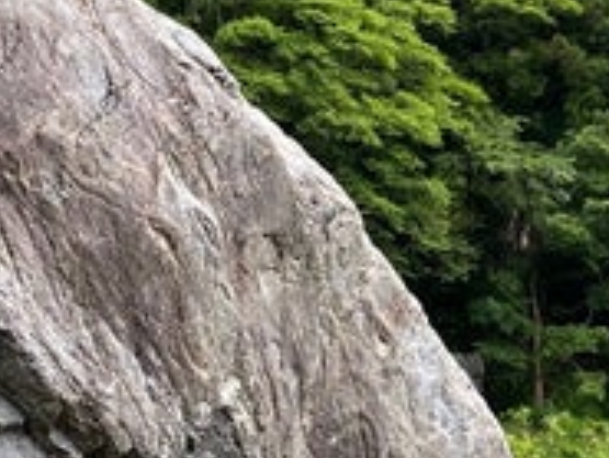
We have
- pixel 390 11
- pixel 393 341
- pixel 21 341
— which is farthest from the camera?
pixel 390 11

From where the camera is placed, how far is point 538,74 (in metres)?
32.4

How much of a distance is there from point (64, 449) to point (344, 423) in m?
1.48

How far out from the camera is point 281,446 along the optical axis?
6960mm

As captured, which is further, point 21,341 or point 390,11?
point 390,11

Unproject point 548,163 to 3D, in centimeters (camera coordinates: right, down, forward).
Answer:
(396, -109, 3005)

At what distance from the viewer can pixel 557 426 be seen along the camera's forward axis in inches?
1117

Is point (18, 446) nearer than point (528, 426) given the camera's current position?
Yes

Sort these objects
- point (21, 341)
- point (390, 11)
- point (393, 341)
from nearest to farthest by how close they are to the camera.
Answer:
point (21, 341) < point (393, 341) < point (390, 11)

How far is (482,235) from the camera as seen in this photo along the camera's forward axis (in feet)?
104

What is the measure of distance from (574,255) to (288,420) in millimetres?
25411

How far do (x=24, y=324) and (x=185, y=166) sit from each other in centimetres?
106

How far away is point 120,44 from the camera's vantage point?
22.5 feet

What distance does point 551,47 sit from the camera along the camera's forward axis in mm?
32018

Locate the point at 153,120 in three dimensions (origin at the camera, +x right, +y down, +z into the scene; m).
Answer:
(-0.53, -0.39, 6.77)

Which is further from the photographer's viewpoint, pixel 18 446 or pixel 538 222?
pixel 538 222

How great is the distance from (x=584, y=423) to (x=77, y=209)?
23.7 m

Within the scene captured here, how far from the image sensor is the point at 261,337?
6.92 metres

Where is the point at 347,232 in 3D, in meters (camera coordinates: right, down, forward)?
(0.18, 0.01, 7.58)

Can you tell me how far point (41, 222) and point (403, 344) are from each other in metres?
1.98

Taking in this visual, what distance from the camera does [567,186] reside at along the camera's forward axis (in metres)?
31.0

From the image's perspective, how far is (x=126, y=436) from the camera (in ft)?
20.4

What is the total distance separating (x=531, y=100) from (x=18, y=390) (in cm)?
2721
